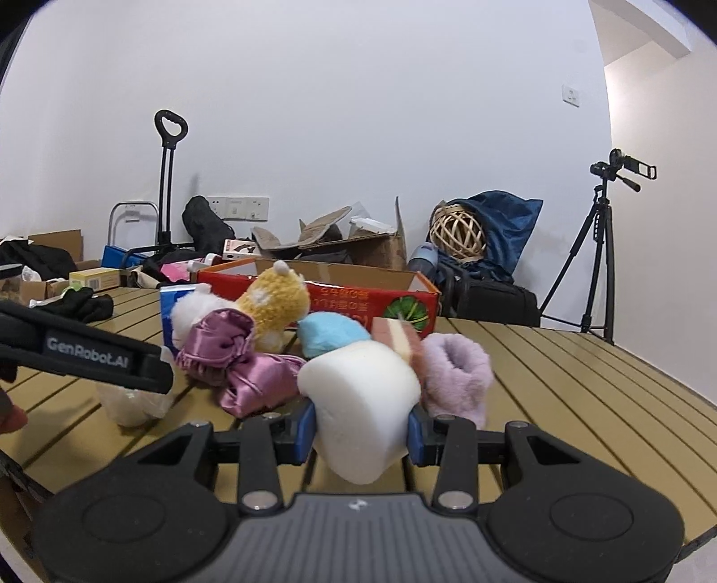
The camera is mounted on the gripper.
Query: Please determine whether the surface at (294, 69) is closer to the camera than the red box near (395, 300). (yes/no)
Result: No
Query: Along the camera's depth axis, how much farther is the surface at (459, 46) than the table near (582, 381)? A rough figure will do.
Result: Approximately 23 inches
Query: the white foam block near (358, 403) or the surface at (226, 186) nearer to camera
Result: The white foam block near (358, 403)
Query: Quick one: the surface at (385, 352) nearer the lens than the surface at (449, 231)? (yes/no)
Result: Yes
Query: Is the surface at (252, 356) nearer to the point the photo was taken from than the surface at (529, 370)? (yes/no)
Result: Yes
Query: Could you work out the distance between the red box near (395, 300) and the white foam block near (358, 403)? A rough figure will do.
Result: Approximately 12 inches
